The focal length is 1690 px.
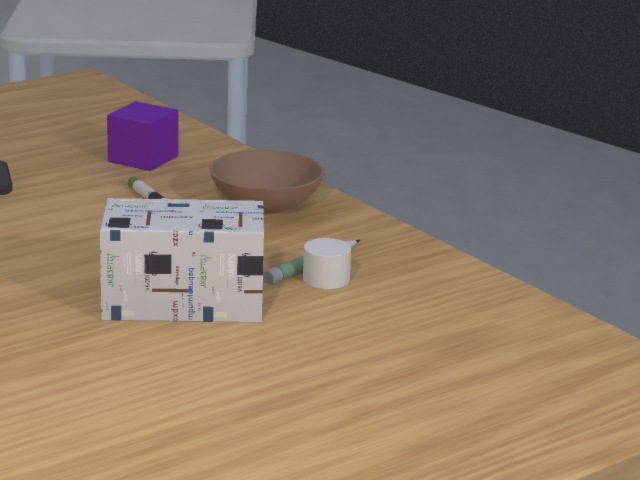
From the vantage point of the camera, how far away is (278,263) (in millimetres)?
1385

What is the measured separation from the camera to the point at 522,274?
3187 mm

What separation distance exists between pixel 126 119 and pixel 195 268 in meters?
0.346

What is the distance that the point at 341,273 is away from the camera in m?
1.340

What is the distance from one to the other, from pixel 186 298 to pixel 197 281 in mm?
16

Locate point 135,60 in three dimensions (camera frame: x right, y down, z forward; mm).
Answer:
(-480, -467, 4394)

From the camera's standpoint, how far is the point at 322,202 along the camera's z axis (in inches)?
59.70

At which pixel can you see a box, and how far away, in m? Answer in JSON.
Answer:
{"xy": [182, 260], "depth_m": 1.257}

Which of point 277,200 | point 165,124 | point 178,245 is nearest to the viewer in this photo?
point 178,245

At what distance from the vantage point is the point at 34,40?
2898mm

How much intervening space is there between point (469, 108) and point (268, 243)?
2.741 m

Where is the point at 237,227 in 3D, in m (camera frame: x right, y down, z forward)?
(-0.061, -0.009, 1.259)

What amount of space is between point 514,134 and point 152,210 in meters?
2.732

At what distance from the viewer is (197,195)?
4.993ft

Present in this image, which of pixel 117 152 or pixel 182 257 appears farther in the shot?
pixel 117 152

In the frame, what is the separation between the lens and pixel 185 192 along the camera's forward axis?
152.8 centimetres

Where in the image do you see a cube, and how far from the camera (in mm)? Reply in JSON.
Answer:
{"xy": [142, 135], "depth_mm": 1565}

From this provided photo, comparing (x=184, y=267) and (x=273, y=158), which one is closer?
(x=184, y=267)

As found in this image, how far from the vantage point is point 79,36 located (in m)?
2.919
